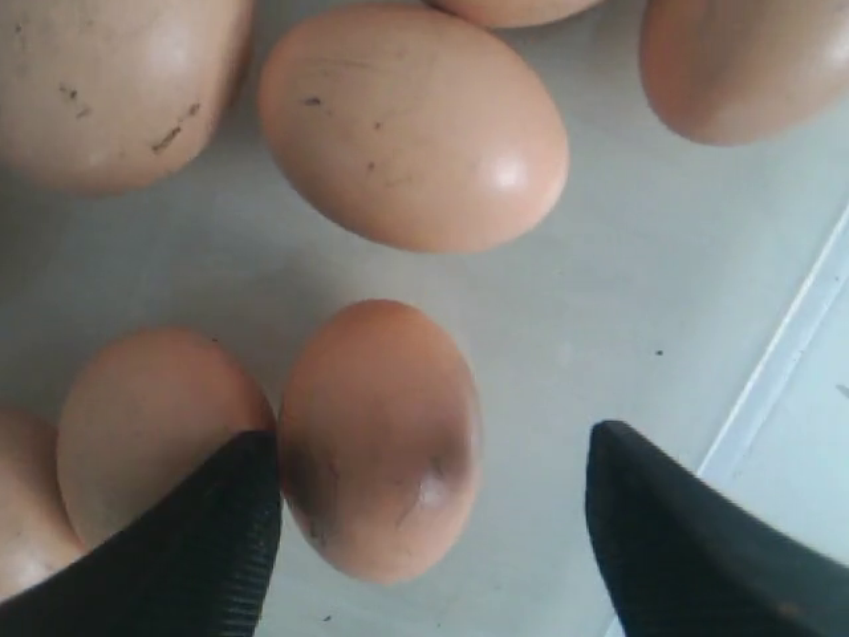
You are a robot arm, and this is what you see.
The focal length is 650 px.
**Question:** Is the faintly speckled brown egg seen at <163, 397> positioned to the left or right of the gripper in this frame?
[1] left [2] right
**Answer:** [1]

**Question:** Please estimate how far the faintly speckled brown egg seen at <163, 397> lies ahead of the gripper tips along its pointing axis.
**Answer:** 0.7 cm

